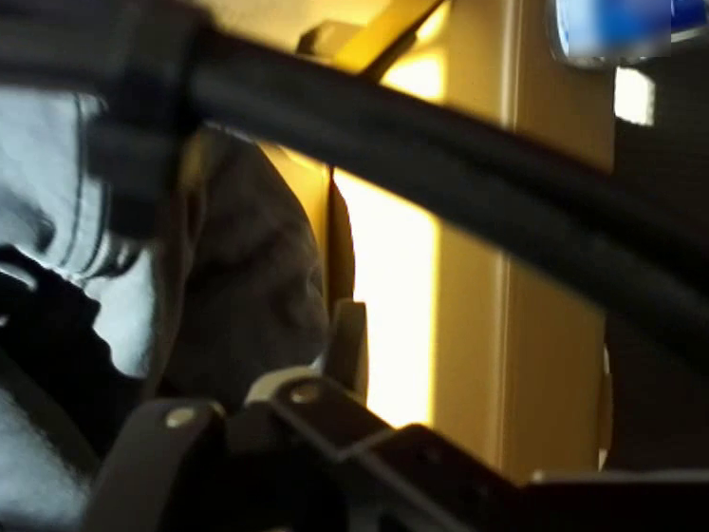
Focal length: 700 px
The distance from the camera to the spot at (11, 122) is 409 mm.
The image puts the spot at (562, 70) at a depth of 454 mm.
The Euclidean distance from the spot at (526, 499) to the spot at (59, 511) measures 414 mm.
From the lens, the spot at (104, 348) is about 459 mm away.
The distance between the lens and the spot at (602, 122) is 474 mm.
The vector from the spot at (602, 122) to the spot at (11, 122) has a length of 369 mm.
